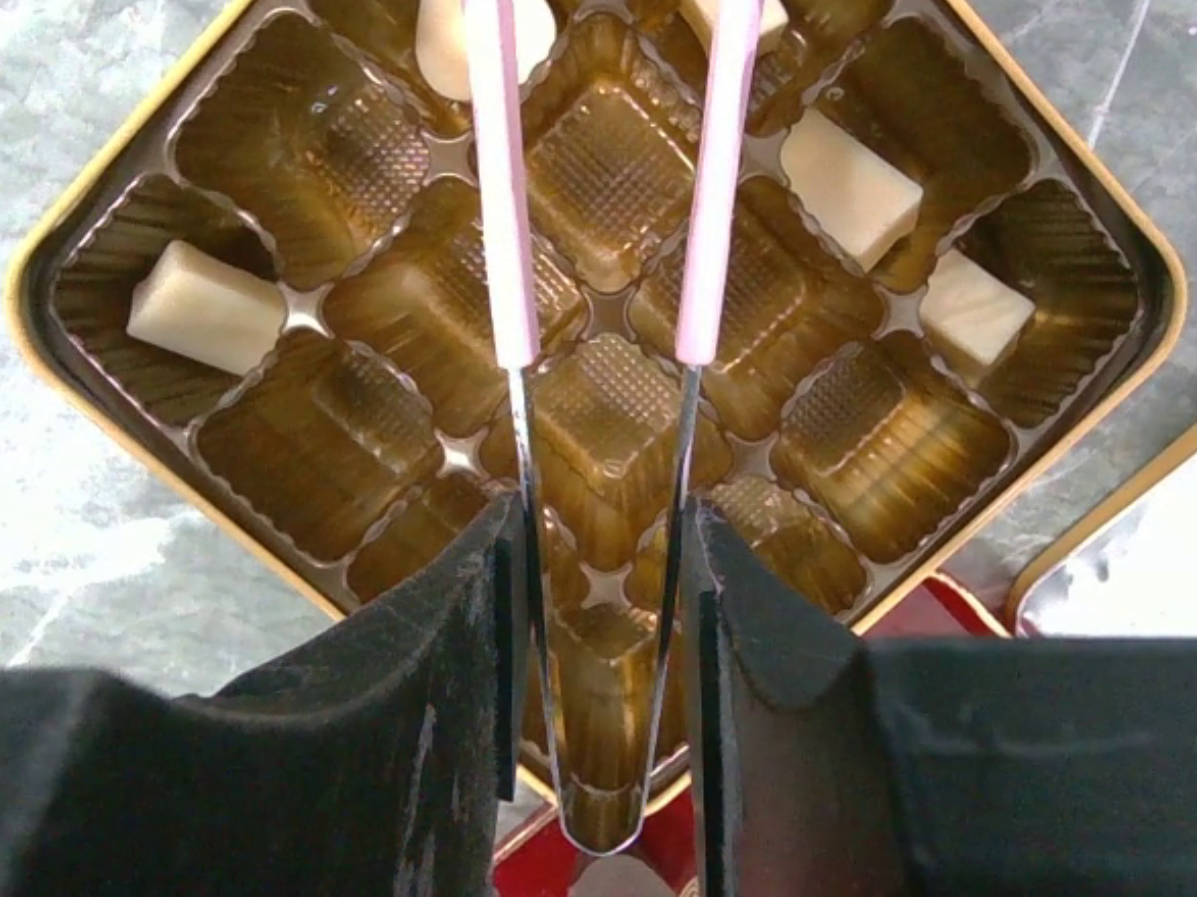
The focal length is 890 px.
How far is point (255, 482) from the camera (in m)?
0.195
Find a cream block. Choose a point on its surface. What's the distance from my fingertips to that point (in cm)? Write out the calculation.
Where the fingertips would meet: pixel (611, 515), depth: about 14.9 cm
Cream block: pixel (206, 310), depth: about 19.9 cm
Ahead = object depth - fingertip depth = 19.9 - 14.9 = 5.0 cm
Right of the fingertips: about -9.3 cm
Down from the fingertips: about -4.0 cm
Straight-line distance = sqrt(ahead^2 + right^2 + down^2) = sqrt(5.0^2 + (-9.3)^2 + (-4.0)^2) = 11.3 cm
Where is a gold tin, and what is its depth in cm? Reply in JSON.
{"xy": [284, 162], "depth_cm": 20.4}
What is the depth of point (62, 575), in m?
0.249
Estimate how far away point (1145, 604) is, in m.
0.256
